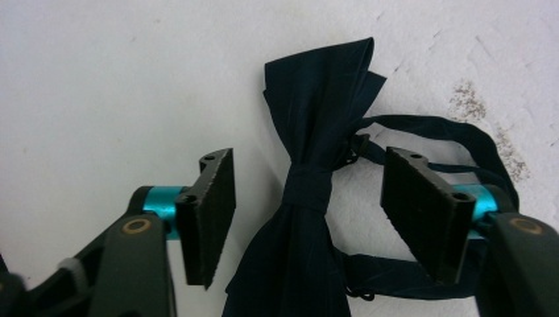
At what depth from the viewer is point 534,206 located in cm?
12.4

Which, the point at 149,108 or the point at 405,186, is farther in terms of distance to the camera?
the point at 149,108

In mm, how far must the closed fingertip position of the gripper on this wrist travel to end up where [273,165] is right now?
21

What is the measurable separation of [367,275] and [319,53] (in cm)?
8.2

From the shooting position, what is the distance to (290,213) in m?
0.097

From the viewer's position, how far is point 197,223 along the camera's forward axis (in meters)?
0.067

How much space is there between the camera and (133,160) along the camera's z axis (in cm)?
13.0

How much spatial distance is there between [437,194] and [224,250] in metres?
0.089

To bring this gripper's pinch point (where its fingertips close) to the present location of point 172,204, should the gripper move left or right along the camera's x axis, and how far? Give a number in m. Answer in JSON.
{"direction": "left", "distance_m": 0.037}

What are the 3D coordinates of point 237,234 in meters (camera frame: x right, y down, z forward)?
(-0.018, 0.033, 0.125)

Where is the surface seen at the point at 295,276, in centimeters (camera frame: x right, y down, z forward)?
(0.5, 3.7, 9.0)

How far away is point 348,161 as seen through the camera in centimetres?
11.5

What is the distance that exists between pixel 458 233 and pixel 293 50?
0.103 metres

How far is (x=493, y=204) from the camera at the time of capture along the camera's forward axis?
7.0 centimetres

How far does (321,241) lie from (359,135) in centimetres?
4.2

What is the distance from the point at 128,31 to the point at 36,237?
4.08 inches

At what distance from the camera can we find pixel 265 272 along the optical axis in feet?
0.310

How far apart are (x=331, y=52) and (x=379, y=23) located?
4.9 cm

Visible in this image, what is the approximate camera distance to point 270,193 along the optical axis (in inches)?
5.01

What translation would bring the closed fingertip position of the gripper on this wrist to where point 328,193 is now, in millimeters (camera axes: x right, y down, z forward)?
(8, 6, -12)

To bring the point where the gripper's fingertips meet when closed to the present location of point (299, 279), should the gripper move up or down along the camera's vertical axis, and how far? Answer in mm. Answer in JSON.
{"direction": "down", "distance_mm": 32}

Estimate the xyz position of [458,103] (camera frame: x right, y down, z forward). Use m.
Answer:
(0.083, -0.025, 0.132)

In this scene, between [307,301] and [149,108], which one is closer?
[307,301]

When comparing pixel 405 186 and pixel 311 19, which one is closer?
pixel 405 186

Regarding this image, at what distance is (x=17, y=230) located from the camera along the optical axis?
0.416 feet
